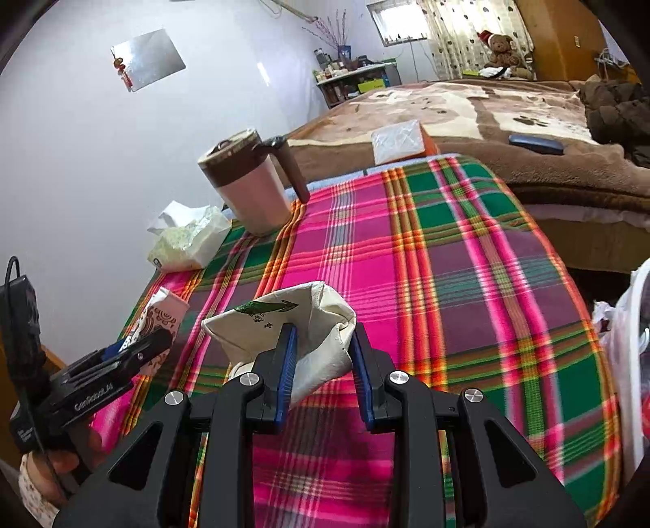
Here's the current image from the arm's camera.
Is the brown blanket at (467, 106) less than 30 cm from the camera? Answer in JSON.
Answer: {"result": false}
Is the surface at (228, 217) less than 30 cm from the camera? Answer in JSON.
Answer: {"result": false}
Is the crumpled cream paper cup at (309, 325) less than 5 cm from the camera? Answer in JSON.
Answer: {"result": false}
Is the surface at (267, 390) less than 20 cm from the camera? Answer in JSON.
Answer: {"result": true}
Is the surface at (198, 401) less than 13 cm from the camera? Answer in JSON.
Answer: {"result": true}
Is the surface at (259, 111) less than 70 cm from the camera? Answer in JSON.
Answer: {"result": false}
